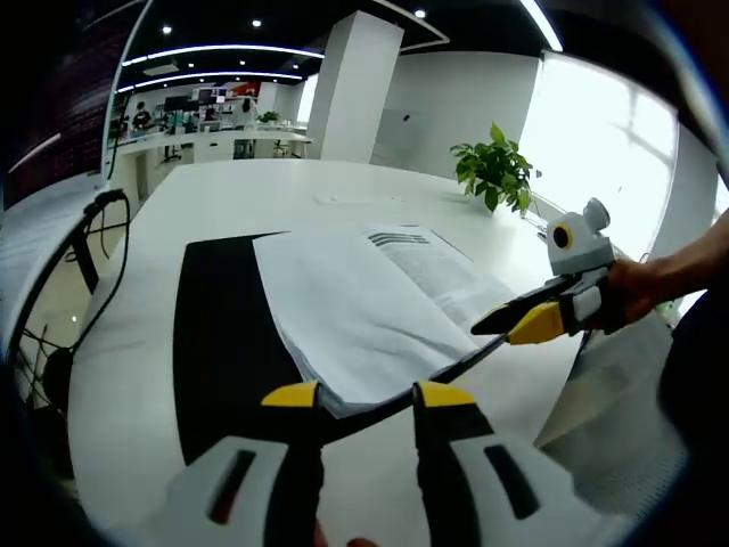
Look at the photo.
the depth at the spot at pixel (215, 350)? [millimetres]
180 mm
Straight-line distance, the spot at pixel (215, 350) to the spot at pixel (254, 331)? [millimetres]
45 mm
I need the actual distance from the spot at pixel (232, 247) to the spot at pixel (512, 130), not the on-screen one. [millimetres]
2868 mm
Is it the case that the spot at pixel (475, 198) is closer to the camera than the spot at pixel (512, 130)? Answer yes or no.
yes
